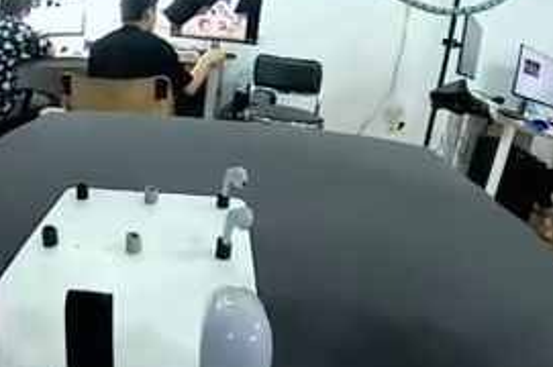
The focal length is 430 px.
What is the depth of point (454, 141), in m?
2.790
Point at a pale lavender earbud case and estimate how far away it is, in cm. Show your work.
Position in the image: (235, 353)
Endpoints: (198, 364), (270, 364)
Size in the image = 270 - 198 = 72 px
Real size ≈ 2.2 cm
Depth = focal length × real size / size in the image = 430 × 2.2 / 72 = 13.1 cm
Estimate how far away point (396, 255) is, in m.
0.337
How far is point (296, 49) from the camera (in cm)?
265.6
